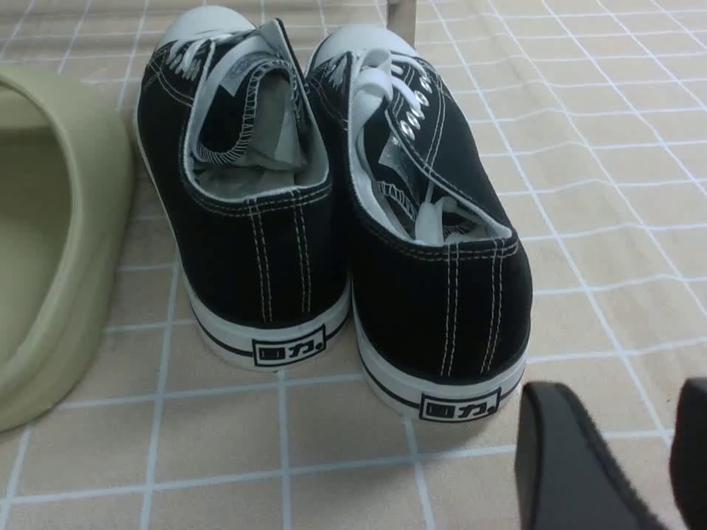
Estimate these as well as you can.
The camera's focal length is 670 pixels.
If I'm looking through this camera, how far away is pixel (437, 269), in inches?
9 inches

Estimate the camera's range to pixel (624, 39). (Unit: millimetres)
517 millimetres

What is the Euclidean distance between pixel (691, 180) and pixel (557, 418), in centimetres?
33 centimetres

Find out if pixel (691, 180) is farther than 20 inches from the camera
No

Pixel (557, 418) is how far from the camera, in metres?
0.10 metres

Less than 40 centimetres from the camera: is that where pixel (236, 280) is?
Yes

